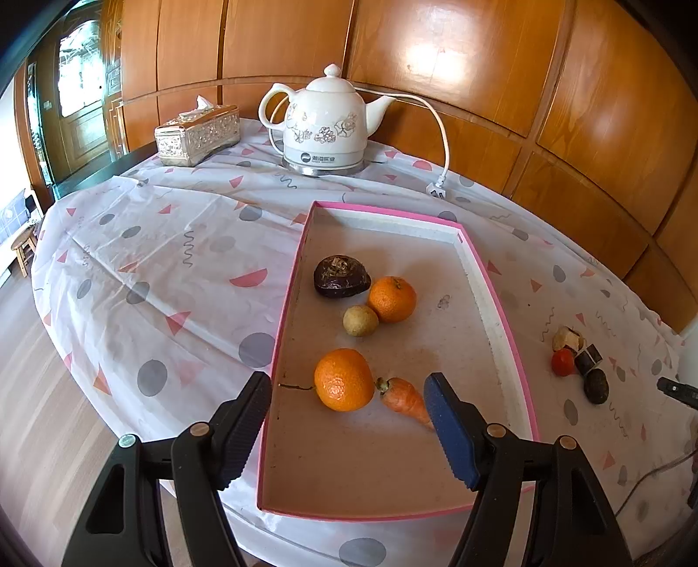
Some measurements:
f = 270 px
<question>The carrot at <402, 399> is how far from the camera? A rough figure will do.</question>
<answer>165 millimetres.</answer>
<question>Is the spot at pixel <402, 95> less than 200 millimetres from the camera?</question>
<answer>No.</answer>
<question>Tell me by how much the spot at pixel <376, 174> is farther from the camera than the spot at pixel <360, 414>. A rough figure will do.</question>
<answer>265 millimetres.</answer>
